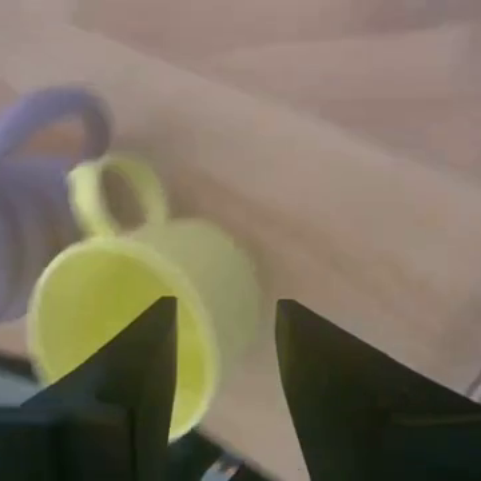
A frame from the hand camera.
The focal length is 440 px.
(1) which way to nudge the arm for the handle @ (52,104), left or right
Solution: Left.
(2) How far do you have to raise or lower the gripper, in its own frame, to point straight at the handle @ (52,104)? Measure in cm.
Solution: Up 4.5cm.
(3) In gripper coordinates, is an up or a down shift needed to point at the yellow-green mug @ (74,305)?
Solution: Down.
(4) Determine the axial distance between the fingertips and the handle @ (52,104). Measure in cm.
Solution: 9.7cm.
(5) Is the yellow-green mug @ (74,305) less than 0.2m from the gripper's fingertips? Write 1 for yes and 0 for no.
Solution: 1
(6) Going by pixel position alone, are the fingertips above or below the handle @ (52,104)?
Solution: Below.
